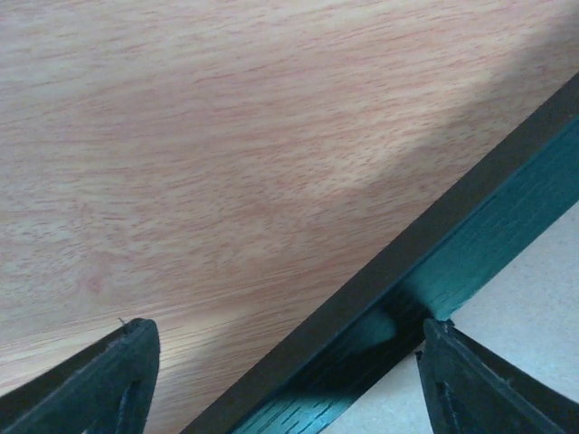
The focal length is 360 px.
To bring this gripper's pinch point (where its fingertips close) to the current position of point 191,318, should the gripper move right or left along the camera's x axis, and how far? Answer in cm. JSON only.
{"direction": "left", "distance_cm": 3.2}

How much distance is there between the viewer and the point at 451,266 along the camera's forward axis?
92mm

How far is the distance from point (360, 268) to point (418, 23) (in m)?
0.08

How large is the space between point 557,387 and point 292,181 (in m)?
0.12

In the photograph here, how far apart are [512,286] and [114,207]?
13.6cm

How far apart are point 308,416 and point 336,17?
0.12m

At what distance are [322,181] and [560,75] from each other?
87 millimetres

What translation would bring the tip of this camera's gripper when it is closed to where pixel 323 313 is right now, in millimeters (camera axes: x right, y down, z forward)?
(11, -3, 15)

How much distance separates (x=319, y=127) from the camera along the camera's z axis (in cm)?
11.5

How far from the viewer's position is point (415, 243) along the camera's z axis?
102 millimetres

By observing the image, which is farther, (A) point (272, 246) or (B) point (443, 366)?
(A) point (272, 246)

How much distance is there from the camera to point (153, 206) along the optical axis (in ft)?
0.37

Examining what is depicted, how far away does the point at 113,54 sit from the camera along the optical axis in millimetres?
110

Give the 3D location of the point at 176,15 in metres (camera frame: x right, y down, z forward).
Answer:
(-0.034, -0.062, 0.110)

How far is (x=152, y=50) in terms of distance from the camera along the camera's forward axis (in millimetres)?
110

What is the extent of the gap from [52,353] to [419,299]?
0.385 ft

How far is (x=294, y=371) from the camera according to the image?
93mm

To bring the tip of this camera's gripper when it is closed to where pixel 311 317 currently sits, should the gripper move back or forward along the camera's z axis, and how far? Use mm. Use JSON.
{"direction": "forward", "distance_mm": 20}

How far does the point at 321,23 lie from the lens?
0.11 metres

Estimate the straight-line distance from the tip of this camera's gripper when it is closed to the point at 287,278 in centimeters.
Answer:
2.6

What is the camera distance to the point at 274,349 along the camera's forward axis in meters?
0.12

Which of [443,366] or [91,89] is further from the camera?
[91,89]

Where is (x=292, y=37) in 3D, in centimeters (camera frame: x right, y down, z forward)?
(0.2, -5.6, 11.2)

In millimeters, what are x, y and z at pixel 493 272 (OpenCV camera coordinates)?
(56, 16, 94)
